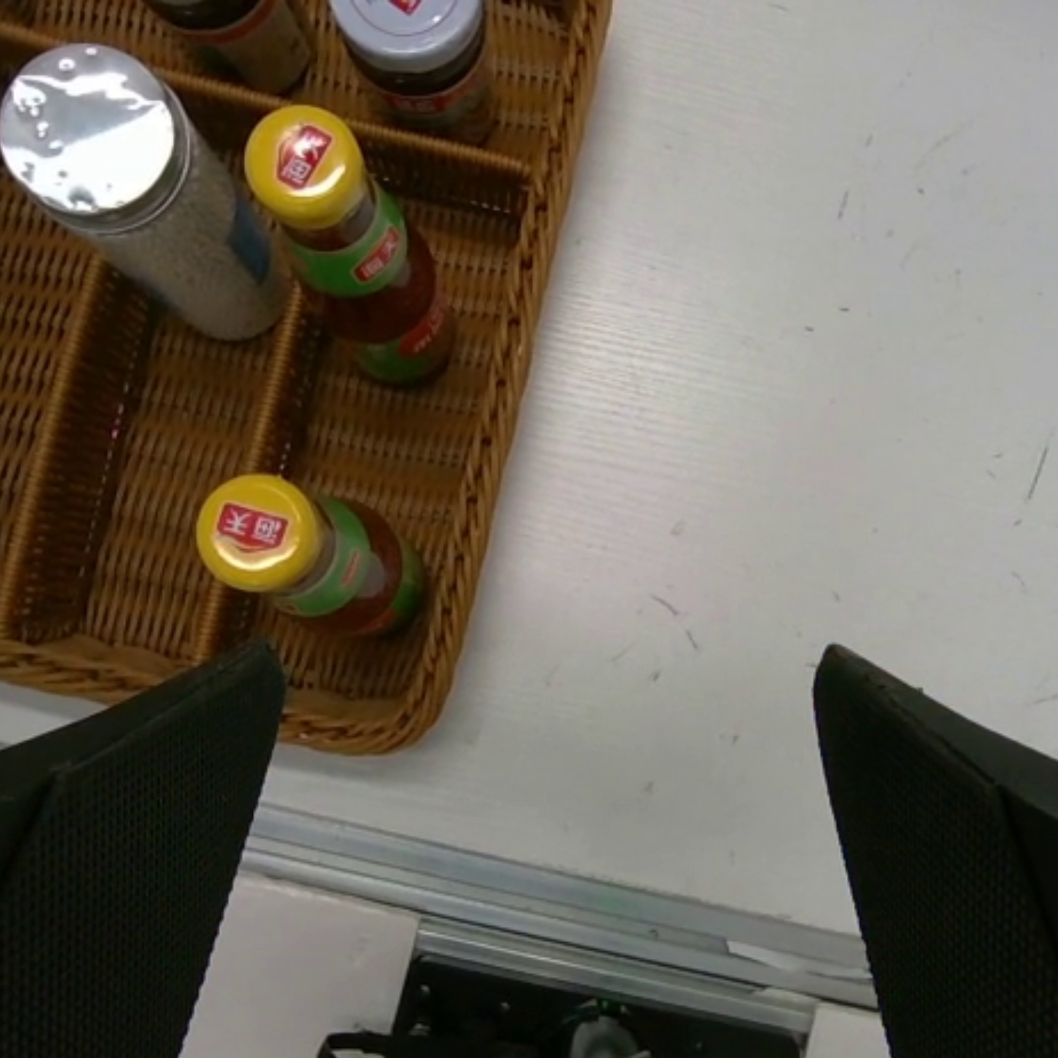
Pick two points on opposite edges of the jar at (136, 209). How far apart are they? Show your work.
Real size ≈ 5.4 cm
Endpoints: (100, 251), (199, 137)
Size in pixels = √((199 − 100)² + (251 − 137)²) = 151 px
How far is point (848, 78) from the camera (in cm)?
46.9
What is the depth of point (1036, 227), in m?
0.472
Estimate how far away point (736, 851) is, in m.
0.454
